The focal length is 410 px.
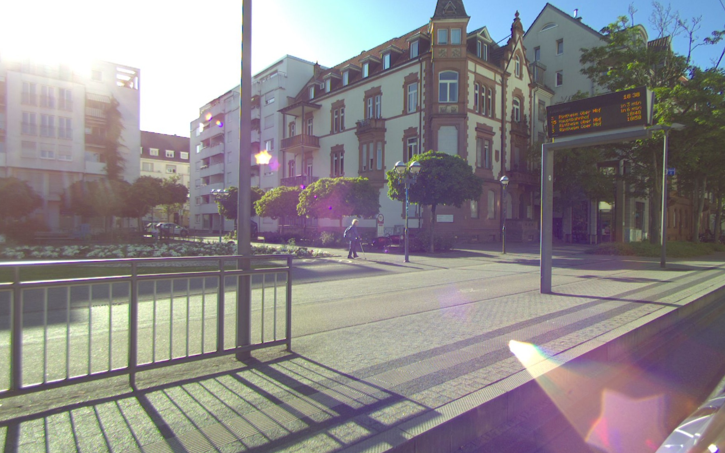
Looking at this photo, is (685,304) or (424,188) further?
(424,188)

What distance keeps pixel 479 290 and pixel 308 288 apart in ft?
12.2

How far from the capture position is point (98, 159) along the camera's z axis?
1798 inches

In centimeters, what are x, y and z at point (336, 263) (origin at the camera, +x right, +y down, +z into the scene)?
(-92, 126, 1437)

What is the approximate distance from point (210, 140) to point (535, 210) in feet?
153

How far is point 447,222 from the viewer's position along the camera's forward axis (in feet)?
98.8

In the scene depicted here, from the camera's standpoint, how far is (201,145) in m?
65.2

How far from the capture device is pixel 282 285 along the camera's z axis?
10.2 meters

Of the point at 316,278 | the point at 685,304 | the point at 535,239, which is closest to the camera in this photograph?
the point at 685,304

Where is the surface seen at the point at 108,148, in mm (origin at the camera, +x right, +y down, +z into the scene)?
(-27621, -8112, 44458)

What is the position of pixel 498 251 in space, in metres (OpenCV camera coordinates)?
(7.08, 1.24, 21.50)

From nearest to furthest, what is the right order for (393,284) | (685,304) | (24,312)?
(685,304), (24,312), (393,284)

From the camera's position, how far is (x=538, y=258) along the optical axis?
58.5 ft

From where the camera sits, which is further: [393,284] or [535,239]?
[535,239]

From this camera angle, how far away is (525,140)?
35.3 metres

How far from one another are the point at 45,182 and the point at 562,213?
5114cm

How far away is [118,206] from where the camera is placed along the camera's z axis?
111ft

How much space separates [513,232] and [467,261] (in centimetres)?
1796

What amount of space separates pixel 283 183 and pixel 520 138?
2267cm

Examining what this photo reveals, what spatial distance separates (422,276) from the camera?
11290 millimetres

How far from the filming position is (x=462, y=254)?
64.1ft

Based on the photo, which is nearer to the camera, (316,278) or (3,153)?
(316,278)

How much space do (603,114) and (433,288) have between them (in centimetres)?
436
